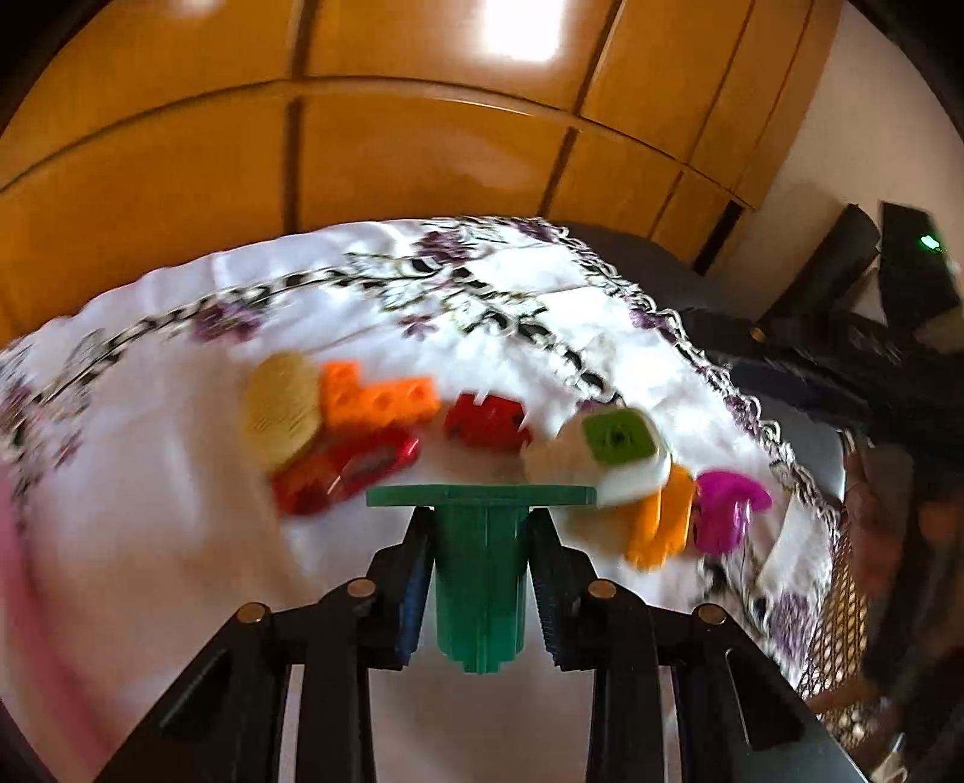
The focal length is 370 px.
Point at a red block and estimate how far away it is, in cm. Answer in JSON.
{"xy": [487, 421], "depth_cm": 20.4}
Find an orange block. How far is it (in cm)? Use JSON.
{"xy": [377, 394], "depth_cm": 18.9}
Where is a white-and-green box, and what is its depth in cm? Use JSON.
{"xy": [619, 452], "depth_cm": 17.1}
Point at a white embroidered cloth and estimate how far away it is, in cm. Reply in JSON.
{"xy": [180, 481], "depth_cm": 14.2}
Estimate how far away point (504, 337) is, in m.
0.273
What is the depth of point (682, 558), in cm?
18.7
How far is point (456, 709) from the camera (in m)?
0.118
